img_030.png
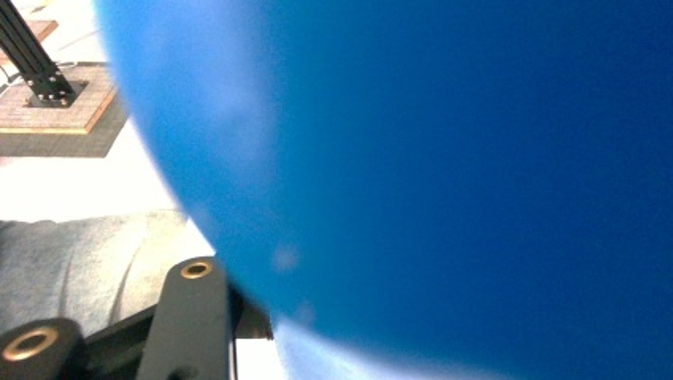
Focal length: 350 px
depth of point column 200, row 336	6 cm
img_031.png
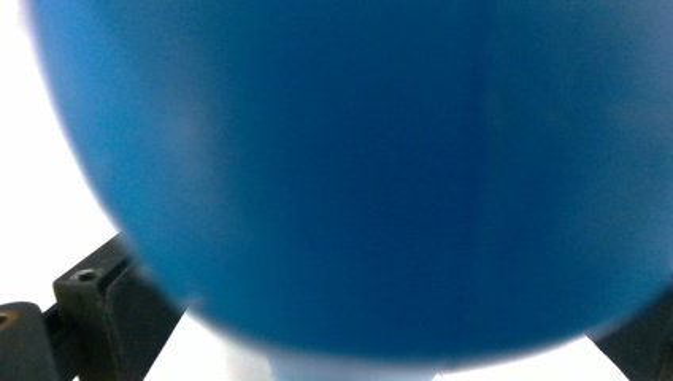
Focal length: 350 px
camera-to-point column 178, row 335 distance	15 cm
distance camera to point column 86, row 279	6 cm
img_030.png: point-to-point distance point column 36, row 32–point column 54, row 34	8 cm
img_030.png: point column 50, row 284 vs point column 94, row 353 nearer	point column 94, row 353
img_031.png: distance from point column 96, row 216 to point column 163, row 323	15 cm
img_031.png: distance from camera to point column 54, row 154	21 cm
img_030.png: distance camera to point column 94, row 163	110 cm
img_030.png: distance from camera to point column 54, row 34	154 cm
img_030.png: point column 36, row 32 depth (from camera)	153 cm
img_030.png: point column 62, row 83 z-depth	124 cm
